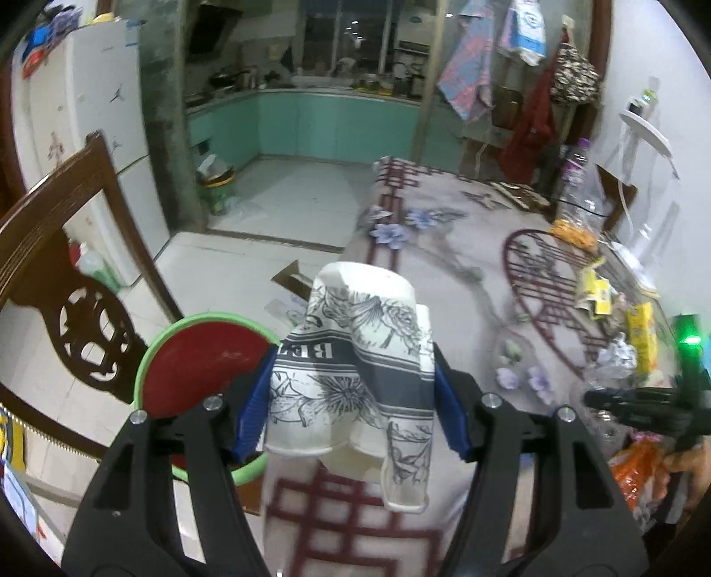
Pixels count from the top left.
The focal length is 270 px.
What's the range from the camera to the table at <445, 249>? Roughly is fine.
Answer: 422 mm
What's the range from the camera to the bin at <196, 355>? Roughly is fine.
Answer: 378 mm
What's the range from the camera to the spot at <546, 103>? Roughly is fine.
Answer: 723 mm
